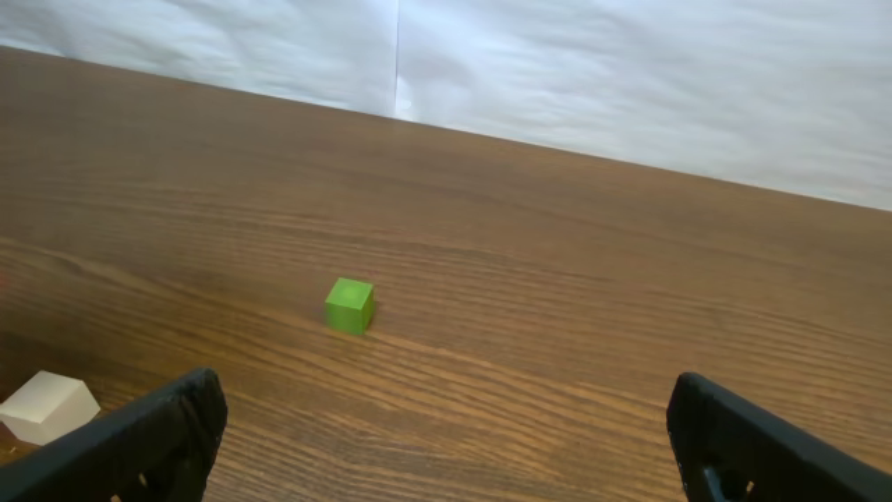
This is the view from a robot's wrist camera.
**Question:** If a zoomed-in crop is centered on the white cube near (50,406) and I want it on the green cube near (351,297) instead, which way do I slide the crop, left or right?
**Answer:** right

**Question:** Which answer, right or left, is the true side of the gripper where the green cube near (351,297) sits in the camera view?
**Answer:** left

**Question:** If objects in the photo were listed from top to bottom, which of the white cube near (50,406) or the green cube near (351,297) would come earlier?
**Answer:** the green cube

